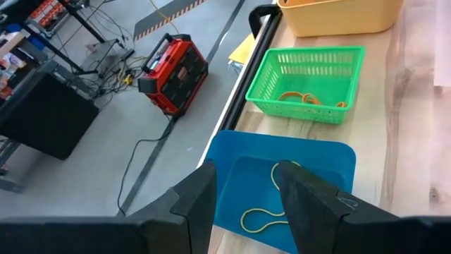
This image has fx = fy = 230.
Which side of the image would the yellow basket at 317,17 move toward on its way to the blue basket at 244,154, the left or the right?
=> left
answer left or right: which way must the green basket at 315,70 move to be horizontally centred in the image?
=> left
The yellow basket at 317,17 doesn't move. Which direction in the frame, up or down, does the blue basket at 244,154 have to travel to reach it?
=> up
